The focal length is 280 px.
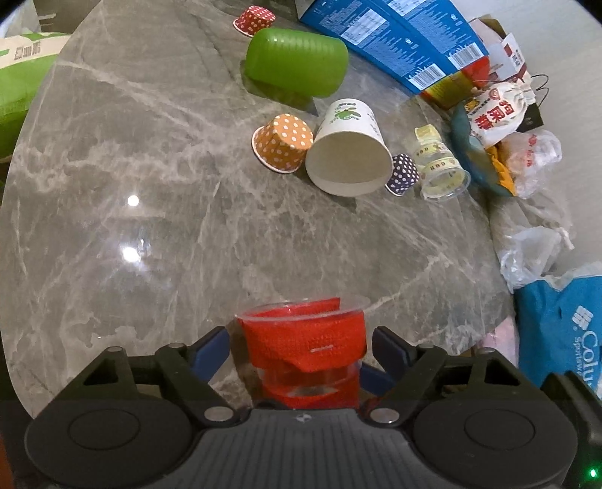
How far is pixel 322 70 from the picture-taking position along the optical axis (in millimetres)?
211

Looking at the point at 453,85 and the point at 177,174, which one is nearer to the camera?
the point at 177,174

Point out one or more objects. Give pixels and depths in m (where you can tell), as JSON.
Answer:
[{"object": "white paper cup", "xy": [348, 154], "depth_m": 0.202}, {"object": "green cup", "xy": [297, 62], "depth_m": 0.200}, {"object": "clear yellow-banded cup", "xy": [440, 167]}]

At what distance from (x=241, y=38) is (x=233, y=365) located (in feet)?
1.07

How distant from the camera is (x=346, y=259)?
0.776 ft

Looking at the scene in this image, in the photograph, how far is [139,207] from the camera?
0.491ft

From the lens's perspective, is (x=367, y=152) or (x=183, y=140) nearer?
(x=183, y=140)

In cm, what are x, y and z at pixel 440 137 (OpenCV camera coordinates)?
(23.1, -21.4, 39.0)

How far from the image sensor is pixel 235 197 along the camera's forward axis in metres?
0.19

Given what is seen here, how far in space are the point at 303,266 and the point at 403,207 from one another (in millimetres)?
171

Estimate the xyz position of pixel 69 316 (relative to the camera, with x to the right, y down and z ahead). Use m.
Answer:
(-0.127, 0.027, 0.113)

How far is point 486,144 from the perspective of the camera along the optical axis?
432 mm

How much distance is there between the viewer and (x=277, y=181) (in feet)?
0.70

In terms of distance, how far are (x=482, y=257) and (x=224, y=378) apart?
0.48 m

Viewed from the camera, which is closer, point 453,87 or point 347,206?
point 347,206

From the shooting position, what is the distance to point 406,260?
11.33 inches

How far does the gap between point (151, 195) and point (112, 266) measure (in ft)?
0.17

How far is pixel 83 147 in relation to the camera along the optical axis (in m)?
0.13
